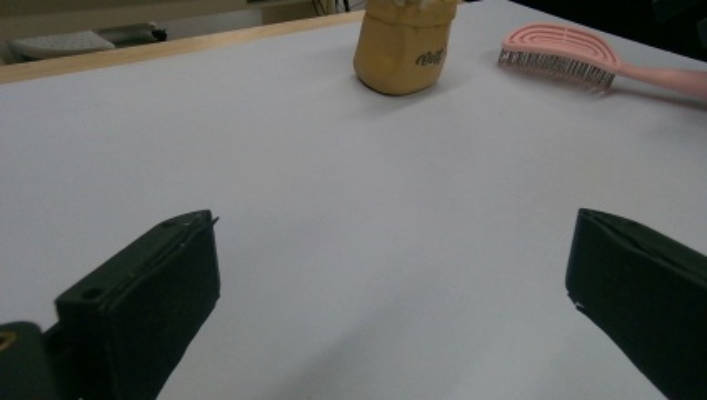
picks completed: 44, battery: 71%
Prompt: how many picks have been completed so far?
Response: 44 picks have been completed.

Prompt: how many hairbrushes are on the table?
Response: just one

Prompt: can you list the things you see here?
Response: a pink hairbrush, a yellowish-tan container or pouch with dark lettering, a white table, and two dark gripper fingers.

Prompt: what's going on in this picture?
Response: a gripper with two dark fingers is open over a white tabletop, with a couple of items sitting toward the far side.

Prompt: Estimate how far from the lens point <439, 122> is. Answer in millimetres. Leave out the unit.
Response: 298

